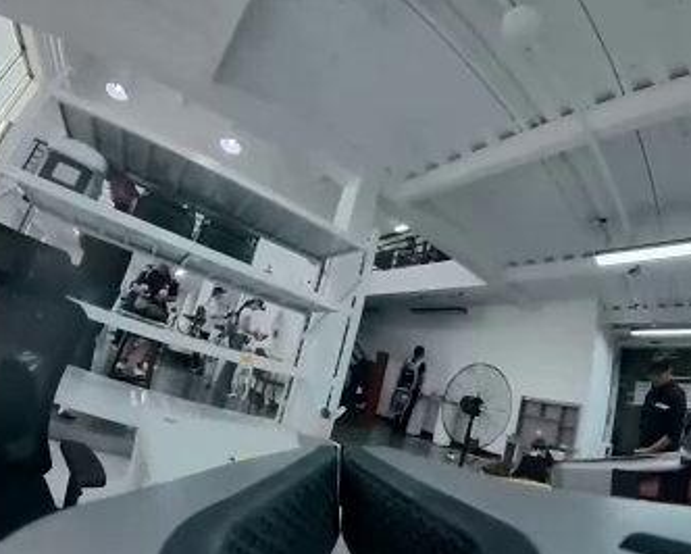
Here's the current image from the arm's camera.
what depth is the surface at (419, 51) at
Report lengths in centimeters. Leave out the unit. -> 182.3
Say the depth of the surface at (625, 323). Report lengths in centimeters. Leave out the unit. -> 458.1
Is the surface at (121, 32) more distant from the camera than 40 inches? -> yes
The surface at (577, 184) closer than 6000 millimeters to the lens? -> yes
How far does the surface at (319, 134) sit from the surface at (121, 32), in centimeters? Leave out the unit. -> 182.0
